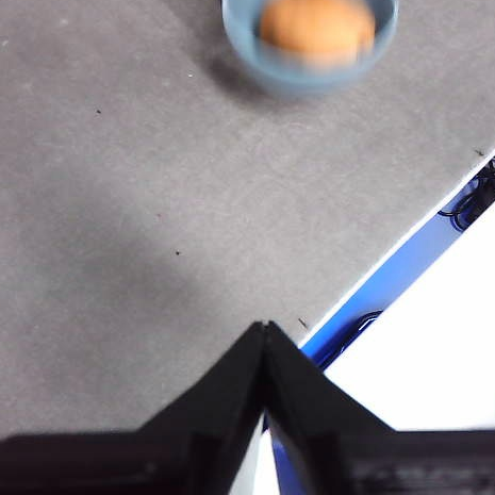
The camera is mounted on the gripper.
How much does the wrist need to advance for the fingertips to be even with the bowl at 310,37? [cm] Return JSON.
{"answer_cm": 29.7}
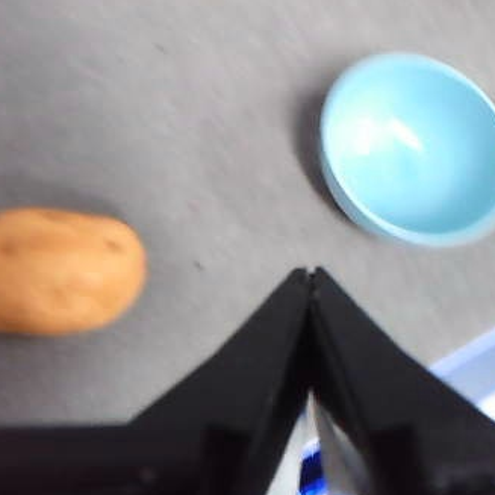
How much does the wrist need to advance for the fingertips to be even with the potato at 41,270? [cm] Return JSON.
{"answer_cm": 16.8}
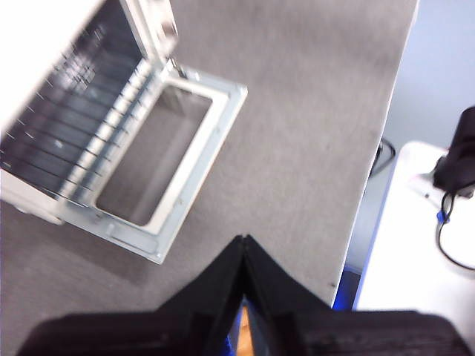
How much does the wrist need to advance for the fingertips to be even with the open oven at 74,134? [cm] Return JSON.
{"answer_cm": 33.8}
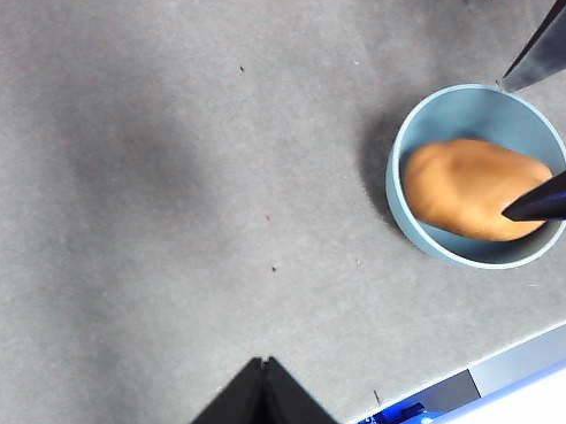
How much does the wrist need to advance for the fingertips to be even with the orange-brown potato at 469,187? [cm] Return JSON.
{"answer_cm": 21.5}
